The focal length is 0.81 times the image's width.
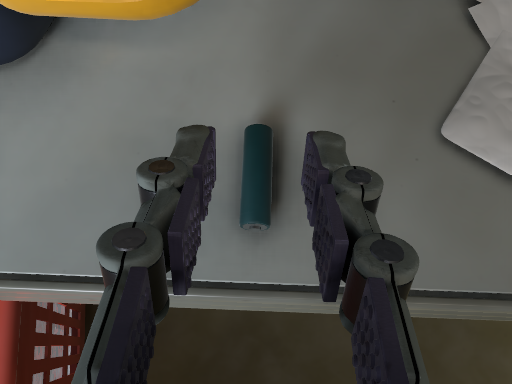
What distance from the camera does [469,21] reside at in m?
0.240

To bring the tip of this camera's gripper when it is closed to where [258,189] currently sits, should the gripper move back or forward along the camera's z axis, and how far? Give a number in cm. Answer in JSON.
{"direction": "forward", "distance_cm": 4.5}

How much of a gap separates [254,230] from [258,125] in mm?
50

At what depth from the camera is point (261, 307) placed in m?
0.210

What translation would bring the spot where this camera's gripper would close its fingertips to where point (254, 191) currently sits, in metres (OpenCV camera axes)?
(-0.002, 0.003, 0.044)

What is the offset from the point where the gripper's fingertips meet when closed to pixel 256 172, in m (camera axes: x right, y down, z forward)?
(-0.001, -0.006, 0.048)

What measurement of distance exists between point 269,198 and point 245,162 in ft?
0.067

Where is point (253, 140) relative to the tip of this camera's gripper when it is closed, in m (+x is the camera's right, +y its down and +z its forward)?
(-0.002, -0.021, 0.054)

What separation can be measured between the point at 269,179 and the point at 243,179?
0.039 feet

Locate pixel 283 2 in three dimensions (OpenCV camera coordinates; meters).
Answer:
(0.016, -0.110, 0.241)

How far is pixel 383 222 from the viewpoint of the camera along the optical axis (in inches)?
7.69

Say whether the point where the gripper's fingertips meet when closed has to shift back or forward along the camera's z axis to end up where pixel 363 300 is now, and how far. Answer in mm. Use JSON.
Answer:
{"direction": "back", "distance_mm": 50}

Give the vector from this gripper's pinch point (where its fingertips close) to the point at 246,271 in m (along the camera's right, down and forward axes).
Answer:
(-0.005, 0.039, 0.046)

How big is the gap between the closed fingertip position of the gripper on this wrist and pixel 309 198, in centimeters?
1.8

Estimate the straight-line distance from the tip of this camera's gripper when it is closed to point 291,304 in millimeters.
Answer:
77

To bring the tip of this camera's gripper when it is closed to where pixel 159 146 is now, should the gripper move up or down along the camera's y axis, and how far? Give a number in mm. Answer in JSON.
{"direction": "up", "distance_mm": 19}

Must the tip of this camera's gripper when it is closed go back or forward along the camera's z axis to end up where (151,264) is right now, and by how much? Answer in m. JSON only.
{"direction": "back", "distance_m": 0.046}

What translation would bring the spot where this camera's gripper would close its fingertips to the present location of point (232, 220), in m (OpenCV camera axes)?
(-0.012, 0.016, 0.054)

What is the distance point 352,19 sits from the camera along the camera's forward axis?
9.38 inches

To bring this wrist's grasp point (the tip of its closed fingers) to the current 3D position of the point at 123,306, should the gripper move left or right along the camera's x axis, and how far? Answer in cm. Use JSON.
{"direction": "left", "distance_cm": 2.7}
